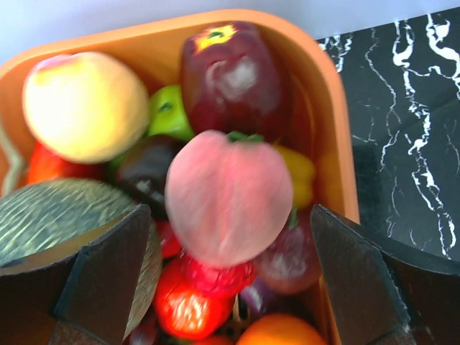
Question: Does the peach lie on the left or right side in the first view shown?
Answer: Left.

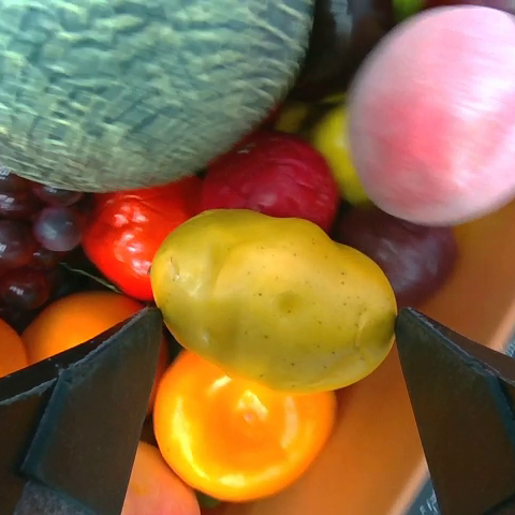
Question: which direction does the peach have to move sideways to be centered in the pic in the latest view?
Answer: Left.

